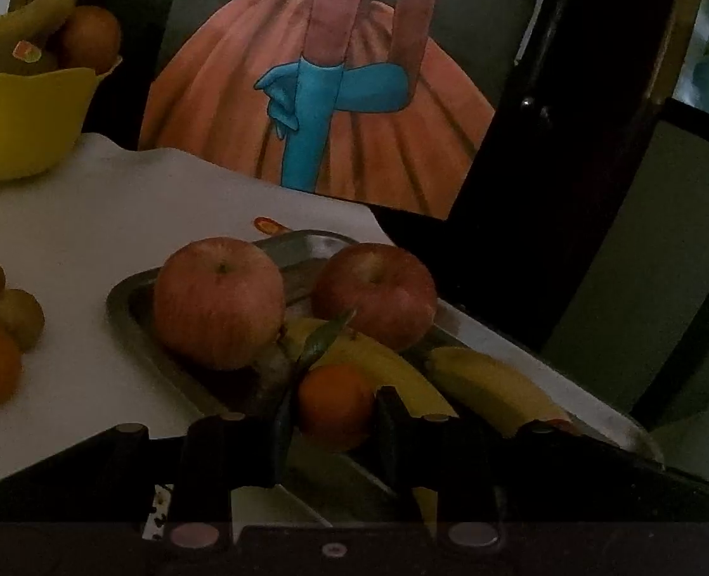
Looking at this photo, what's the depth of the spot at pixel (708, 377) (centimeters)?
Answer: 61.5 cm
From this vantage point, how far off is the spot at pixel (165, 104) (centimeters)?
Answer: 64.7 cm
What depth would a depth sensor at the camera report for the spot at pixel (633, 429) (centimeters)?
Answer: 26.5 cm
